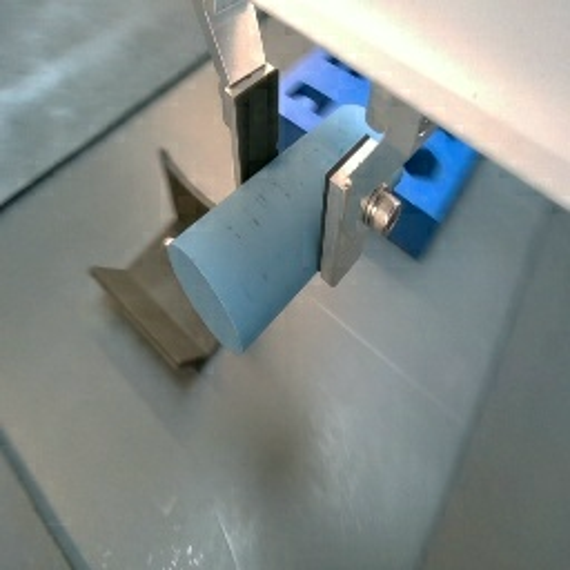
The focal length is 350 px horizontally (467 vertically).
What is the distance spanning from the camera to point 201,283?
0.379 feet

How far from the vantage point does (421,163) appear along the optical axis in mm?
383

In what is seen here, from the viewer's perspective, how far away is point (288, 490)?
0.268m

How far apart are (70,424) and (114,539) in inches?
3.35

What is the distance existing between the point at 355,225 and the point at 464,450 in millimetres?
232

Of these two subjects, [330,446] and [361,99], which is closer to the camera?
[330,446]

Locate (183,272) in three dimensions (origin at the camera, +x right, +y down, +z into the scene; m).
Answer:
(-0.034, -0.003, 0.125)

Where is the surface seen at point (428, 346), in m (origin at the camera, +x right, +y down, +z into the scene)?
(0.140, 0.043, 0.324)

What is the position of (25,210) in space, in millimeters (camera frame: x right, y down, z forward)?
(-293, -65, 399)

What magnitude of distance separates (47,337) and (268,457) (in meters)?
0.226

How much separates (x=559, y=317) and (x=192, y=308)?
1.075ft

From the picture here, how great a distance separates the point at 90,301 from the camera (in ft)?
1.129

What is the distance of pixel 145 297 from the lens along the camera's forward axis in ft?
1.092

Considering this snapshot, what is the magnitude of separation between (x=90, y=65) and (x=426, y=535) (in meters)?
0.538

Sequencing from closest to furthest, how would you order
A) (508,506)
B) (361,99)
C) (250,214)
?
(250,214) < (508,506) < (361,99)

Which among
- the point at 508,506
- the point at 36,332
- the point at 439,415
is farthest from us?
the point at 36,332

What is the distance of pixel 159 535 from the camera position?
0.834 feet

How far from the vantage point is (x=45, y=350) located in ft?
1.051

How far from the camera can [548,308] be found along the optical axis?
12.24 inches

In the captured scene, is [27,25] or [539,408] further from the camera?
[27,25]

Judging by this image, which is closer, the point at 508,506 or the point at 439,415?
the point at 508,506

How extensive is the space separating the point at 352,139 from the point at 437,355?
0.763ft

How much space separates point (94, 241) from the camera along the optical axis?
14.92 inches
